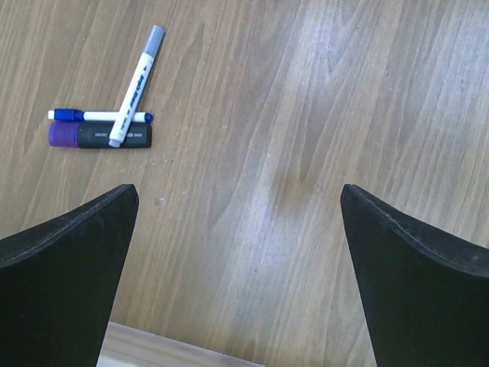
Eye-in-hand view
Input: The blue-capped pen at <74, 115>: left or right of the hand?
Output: Left for the blue-capped pen at <74, 115>.
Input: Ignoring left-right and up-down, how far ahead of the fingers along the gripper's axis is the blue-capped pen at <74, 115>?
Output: 17.7 cm ahead.
